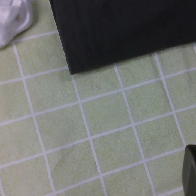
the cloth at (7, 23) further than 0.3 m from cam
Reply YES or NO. NO
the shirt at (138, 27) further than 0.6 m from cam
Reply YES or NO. NO
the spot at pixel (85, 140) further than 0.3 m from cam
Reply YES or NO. NO
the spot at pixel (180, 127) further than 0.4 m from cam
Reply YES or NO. NO
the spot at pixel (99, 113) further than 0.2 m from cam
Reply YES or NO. YES
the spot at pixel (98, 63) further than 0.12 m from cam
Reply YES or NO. YES
